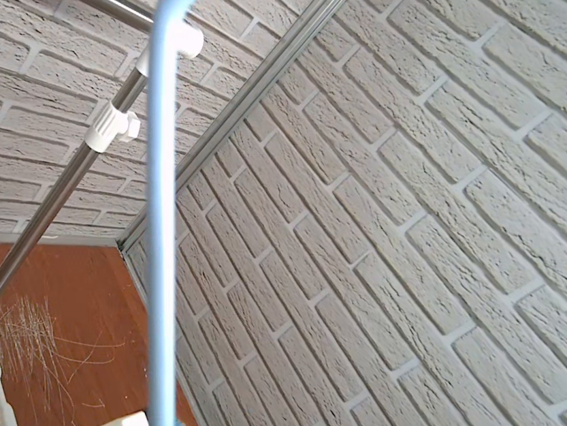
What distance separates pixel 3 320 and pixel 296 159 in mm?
549

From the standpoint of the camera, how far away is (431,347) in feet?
2.389

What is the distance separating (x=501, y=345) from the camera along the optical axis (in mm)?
692

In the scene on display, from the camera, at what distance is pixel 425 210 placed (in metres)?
0.741

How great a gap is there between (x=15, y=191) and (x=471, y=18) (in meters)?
0.750

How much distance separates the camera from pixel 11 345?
24.55 inches

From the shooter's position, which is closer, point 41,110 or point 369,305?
point 41,110

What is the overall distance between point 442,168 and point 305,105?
0.241 meters

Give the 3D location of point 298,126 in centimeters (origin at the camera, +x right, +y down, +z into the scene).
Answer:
(1.9, -14.4, 84.5)

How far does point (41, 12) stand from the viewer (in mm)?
515

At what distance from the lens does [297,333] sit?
2.695 feet

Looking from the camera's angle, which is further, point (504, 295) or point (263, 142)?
point (263, 142)

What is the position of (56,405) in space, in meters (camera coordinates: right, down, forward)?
(-0.333, 0.268, 0.628)

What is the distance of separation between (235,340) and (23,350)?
1.259ft

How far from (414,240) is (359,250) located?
0.080 meters

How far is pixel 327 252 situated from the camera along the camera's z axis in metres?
0.807

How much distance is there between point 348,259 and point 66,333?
1.567 ft

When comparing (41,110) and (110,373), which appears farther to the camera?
(110,373)

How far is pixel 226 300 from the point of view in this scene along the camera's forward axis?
894 mm

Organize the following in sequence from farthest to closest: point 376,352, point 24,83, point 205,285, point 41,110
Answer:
point 205,285
point 376,352
point 41,110
point 24,83

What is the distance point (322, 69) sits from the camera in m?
0.829

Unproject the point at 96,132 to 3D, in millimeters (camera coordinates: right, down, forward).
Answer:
(-193, -77, 443)

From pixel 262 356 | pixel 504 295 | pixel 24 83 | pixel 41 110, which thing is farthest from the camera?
pixel 262 356
